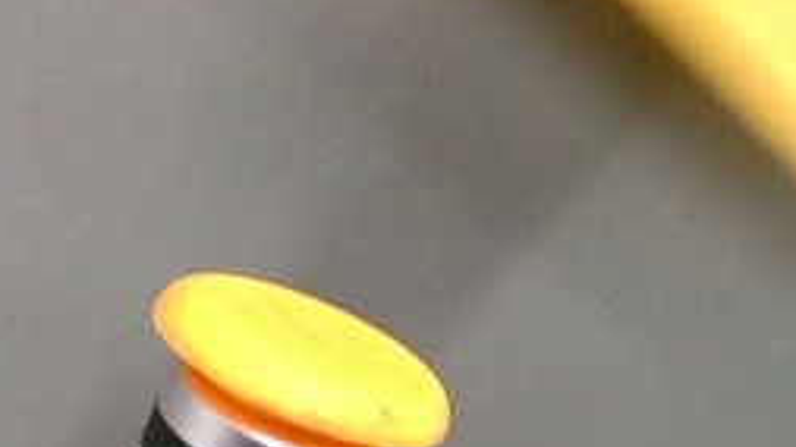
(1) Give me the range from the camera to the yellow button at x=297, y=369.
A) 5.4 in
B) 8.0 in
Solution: A
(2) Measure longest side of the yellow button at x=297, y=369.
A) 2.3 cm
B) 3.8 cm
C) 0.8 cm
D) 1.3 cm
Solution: B
